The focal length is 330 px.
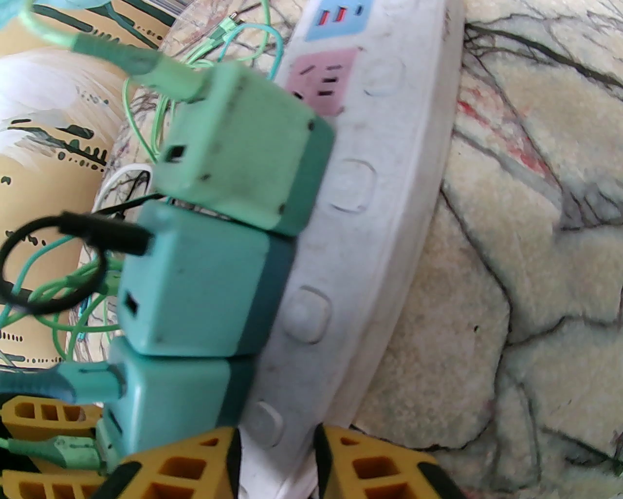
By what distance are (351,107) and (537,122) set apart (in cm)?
7.2

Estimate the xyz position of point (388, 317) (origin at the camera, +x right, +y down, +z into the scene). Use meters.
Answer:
(0.033, 0.020, 0.097)

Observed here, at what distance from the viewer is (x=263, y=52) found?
0.659 feet

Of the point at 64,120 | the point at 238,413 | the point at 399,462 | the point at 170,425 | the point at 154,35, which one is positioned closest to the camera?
the point at 399,462

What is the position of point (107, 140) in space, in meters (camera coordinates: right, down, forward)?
(-0.292, -0.188, 0.467)

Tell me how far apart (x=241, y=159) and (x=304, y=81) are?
2.37 inches

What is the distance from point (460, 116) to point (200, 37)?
30.8cm

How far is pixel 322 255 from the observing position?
0.10 meters

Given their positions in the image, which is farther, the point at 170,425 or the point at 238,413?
the point at 238,413

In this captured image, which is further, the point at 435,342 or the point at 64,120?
the point at 64,120

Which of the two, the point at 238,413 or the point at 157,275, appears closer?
the point at 157,275

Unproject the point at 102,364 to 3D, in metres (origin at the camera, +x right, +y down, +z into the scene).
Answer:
(-0.052, 0.033, 0.080)

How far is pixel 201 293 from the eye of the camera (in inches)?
3.31

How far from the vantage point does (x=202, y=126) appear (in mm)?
77

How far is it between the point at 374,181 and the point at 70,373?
0.10 m

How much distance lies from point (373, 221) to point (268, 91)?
0.05m

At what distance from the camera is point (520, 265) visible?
83mm

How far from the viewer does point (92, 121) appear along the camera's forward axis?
0.44 meters

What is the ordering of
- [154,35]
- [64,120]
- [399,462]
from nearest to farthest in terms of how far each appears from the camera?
[399,462]
[64,120]
[154,35]

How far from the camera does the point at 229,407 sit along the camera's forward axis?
0.10 m

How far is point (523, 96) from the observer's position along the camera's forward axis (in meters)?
0.09

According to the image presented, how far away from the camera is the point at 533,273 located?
0.08 m
